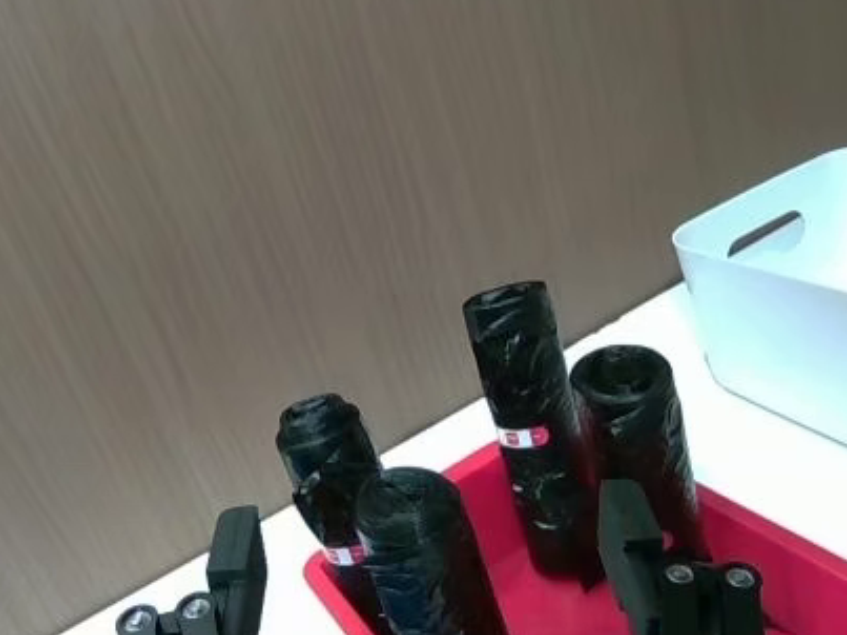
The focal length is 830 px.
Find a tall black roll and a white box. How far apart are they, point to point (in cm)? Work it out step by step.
Tall black roll: pixel (511, 324), depth ~ 42.1 cm
White box: pixel (843, 297), depth ~ 44.4 cm
Gap across the image ~ 18.3 cm
Depth gap = 44.4 - 42.1 = 2.3 cm
Distance = sqrt(gap across the image**2 + depth gap**2) = sqrt(18.3**2 + 2.3**2) = 18.4 cm
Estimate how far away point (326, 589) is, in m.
0.403
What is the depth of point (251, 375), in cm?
57.7
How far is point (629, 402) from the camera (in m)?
0.320
